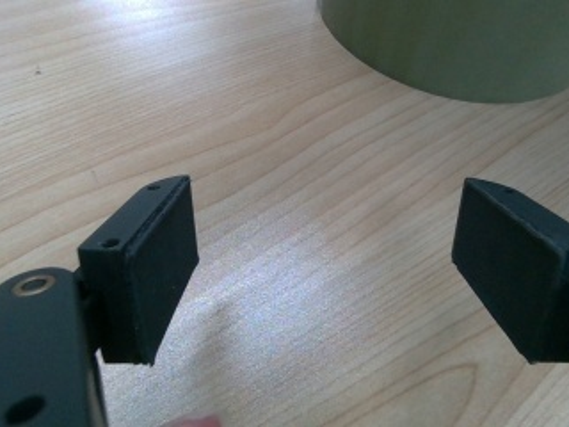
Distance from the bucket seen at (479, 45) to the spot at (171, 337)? Close to 16.5 centimeters.
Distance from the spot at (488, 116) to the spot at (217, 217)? Close to 13.7 centimeters.
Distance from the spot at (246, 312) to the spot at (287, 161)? Close to 6.6 centimeters.
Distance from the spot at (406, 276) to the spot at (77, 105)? Close to 15.9 centimeters.
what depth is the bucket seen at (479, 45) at About 15.8 centimeters from the camera.
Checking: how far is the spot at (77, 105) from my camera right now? About 17.7 centimeters from the camera.
